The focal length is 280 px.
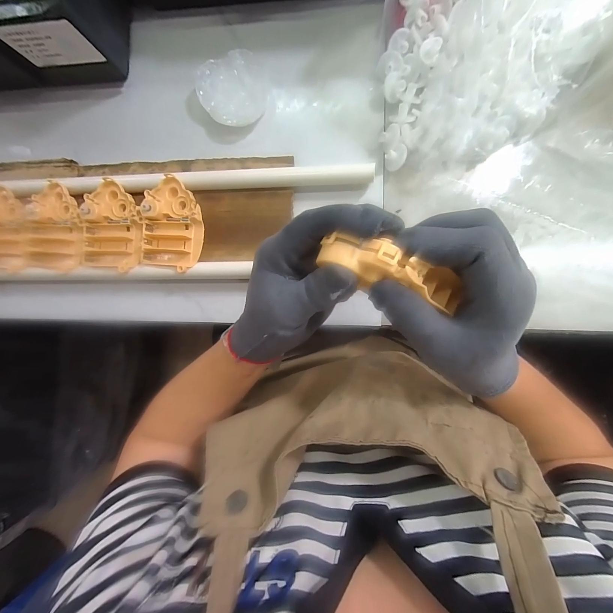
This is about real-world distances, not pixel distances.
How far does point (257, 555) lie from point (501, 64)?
1.473ft

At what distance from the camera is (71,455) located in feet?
2.38

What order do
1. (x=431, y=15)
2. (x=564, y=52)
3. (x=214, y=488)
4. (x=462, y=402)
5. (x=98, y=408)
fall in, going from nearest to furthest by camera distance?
(x=214, y=488)
(x=462, y=402)
(x=564, y=52)
(x=431, y=15)
(x=98, y=408)

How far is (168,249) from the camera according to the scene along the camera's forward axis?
32.9 centimetres

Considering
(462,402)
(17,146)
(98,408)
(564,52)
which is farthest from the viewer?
(98,408)

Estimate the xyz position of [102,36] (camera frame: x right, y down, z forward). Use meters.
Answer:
(-0.225, -0.297, 0.313)

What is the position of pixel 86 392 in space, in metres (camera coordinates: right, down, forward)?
(-0.572, 0.225, 0.739)

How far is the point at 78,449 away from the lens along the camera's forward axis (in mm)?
742

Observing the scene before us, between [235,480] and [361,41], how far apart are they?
464 millimetres

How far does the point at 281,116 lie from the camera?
339mm

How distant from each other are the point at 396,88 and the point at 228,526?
0.42m

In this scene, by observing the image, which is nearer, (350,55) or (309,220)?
(309,220)

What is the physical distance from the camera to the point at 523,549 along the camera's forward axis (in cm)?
13.9

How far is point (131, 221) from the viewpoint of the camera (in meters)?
0.33

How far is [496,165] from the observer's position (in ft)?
0.99

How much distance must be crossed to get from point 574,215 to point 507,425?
24.1cm

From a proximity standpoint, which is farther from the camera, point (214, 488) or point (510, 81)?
point (510, 81)

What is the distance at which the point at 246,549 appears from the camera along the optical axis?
170 millimetres

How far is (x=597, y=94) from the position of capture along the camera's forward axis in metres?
0.28

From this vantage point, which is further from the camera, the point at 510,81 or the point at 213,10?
the point at 213,10

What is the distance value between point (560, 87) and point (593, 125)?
5.7 centimetres

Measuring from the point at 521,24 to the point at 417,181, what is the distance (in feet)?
0.49

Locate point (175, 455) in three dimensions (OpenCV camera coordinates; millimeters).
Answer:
(-125, 142, 270)
